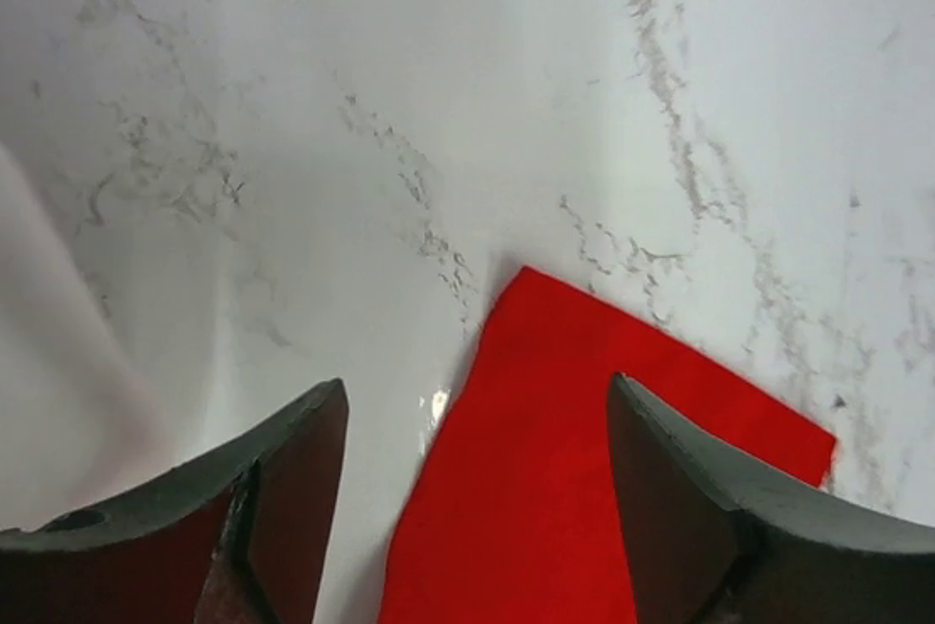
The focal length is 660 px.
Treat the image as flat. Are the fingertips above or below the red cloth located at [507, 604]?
above
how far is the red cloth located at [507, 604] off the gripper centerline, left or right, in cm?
right by 1.1cm
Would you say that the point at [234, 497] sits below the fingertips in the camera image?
yes
